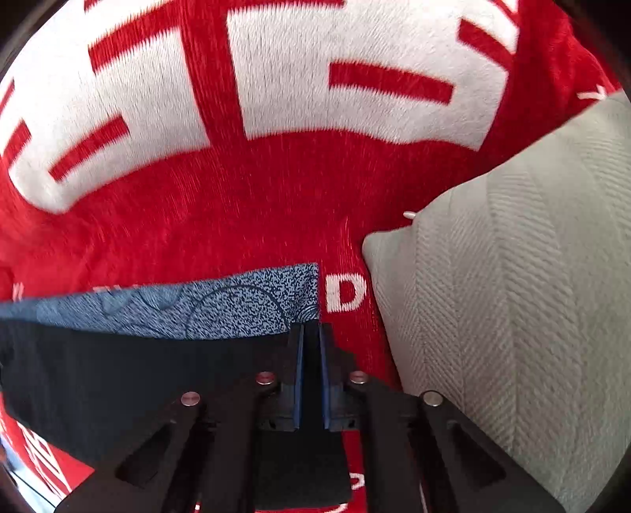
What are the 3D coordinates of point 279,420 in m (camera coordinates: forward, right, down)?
(0.068, -0.010, 0.050)

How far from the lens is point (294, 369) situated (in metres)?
0.088

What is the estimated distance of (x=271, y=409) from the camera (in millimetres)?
71

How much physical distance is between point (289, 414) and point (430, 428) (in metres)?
0.045

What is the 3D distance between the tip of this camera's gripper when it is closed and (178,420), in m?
0.086

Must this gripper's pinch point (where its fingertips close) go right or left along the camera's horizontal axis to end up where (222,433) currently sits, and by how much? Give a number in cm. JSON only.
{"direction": "left", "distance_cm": 2.6}

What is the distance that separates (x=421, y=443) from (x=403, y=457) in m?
0.015

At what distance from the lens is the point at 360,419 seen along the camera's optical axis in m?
0.069

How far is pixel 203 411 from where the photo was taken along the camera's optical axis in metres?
0.061

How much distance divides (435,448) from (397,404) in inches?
0.84

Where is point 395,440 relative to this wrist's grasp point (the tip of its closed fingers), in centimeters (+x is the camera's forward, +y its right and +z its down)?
(-7.8, 2.2, 1.1)

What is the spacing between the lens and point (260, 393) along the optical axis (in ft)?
0.242

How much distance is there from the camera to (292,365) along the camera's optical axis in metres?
0.090

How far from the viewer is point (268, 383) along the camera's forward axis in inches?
3.08

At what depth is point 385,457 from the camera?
0.153ft

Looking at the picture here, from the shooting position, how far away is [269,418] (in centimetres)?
6.8

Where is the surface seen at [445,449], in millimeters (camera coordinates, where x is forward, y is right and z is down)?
(45, 37, 50)

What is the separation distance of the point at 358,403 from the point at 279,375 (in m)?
0.031

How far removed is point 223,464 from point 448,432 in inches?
2.50

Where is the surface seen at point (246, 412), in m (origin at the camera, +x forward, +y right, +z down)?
(0.063, -0.019, 0.044)
